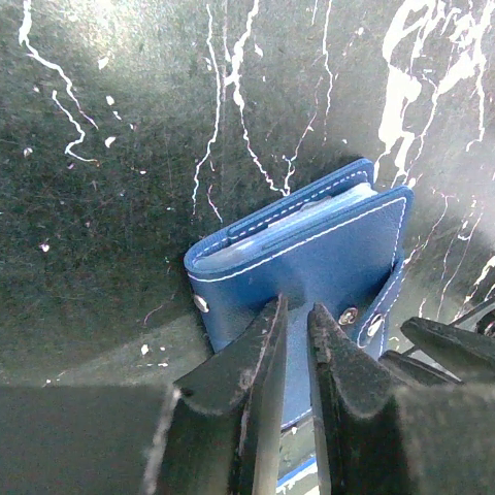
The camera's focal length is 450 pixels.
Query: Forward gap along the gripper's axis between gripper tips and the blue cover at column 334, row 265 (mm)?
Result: 11 mm.
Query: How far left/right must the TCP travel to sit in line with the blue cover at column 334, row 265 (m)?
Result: For the blue cover at column 334, row 265: 0.014 m right.
